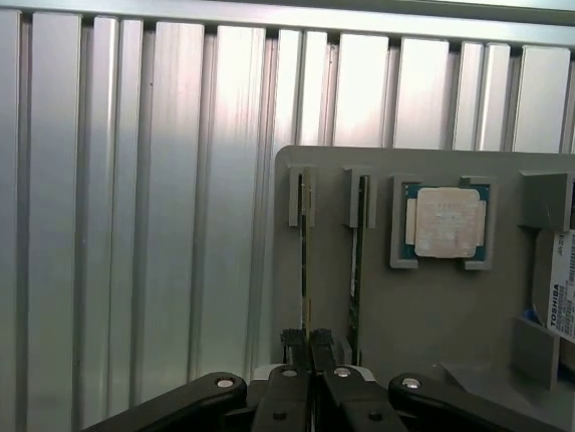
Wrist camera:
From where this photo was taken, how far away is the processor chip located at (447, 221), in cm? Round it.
Somewhere near 24 centimeters.
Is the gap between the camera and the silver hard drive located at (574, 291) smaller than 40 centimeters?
Yep
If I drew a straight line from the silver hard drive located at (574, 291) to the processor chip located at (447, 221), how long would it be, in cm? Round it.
About 8 centimeters, straight-line.
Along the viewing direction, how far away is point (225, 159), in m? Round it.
Point (225, 159) sits about 0.26 meters away.
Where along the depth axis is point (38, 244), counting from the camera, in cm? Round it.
I'd say 26 centimeters.
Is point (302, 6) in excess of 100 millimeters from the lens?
Yep
